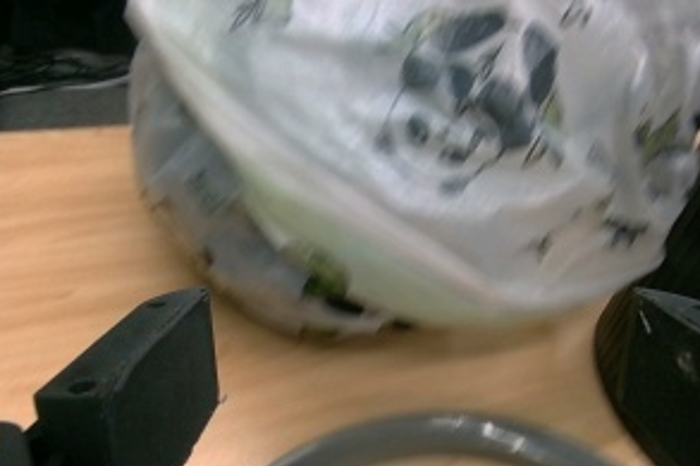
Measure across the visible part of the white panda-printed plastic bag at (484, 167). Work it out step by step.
True span ≈ 24.3 cm
Edge pixels: (139, 167), (696, 167)
Apparent span = 696 - 139 = 557 px
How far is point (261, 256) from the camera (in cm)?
21.7
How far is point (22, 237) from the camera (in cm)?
31.0
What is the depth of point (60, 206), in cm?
33.4
